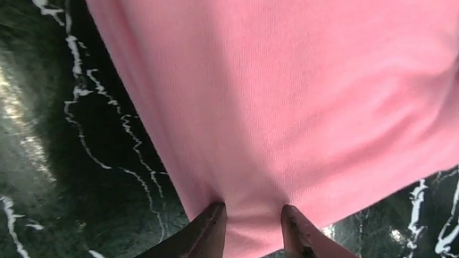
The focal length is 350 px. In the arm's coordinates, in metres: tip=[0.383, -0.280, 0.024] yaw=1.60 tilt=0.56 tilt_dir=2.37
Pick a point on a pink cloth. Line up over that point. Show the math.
Pink cloth: pixel (294, 77)
Spot straight below the gripper: (249, 211)
Gap right in the picture: about 0.017 m
Gap up in the picture: about 0.057 m
Picture right, in the arm's axes = (cos(yaw), sin(yaw)) = (cos(1.60), sin(1.60)) = (-0.029, 1.000)
Picture up, in the arm's axes = (-sin(yaw), cos(yaw)) = (-1.000, -0.029)
Move = gap right * picture right + gap up * picture up = 0.017 * (-0.029, 1.000) + 0.057 * (-1.000, -0.029) = (-0.057, 0.015) m
Target = tip + move = (0.383, -0.280) + (-0.057, 0.015) = (0.326, -0.265) m
Distance to move = sqrt((-0.057)^2 + 0.015^2) = 0.059 m
Already lined up (within 0.02 m)? 0.059 >= 0.02, so no
